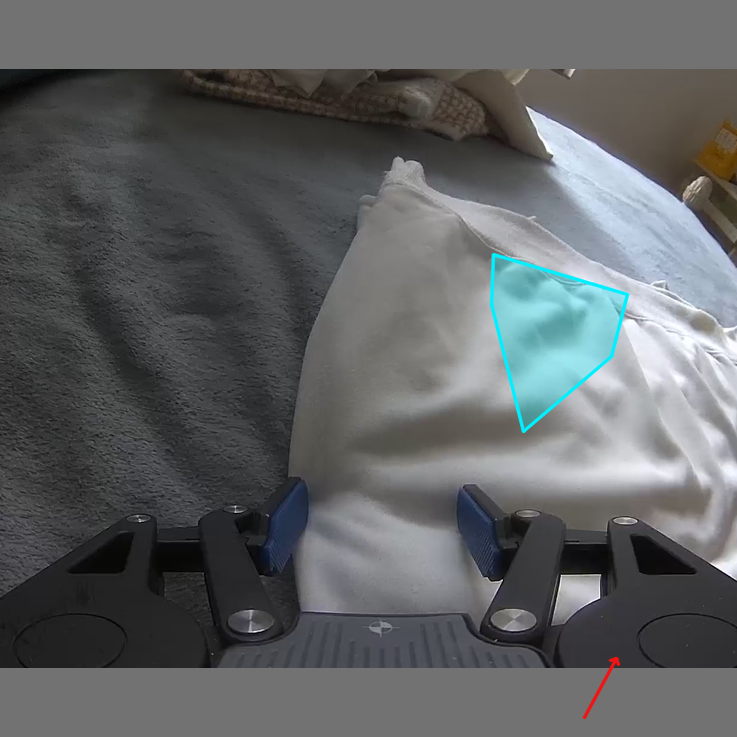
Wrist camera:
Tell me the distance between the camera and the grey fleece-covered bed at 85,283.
17.6 cm.
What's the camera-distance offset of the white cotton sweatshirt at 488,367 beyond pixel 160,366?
3.5 cm.
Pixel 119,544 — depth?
8.1 cm.
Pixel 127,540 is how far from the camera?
8.3 cm.
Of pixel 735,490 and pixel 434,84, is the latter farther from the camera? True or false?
True.
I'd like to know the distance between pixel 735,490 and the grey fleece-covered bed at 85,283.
39.4 cm.
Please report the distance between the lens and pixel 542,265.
28.8 cm.
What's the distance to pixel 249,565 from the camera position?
7.8 cm.
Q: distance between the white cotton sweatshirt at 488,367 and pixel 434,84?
36.9 cm.
